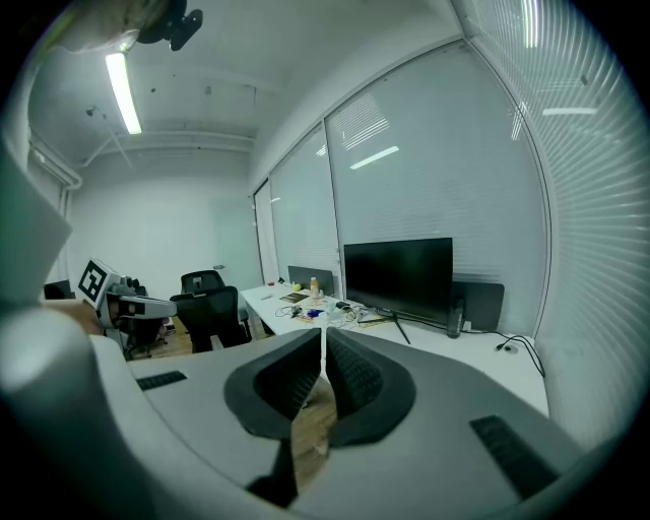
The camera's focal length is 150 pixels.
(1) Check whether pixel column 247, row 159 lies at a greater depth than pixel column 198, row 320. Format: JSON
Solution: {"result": true}
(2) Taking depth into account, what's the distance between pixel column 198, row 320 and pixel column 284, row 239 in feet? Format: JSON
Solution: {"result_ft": 4.2}
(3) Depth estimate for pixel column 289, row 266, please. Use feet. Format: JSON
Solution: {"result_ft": 5.9}
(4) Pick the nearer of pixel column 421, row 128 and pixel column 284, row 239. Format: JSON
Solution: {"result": "pixel column 421, row 128"}
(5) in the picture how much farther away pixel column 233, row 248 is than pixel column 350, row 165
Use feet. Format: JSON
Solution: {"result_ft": 5.5}
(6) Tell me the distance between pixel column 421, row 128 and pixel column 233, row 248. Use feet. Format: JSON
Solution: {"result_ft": 10.3}
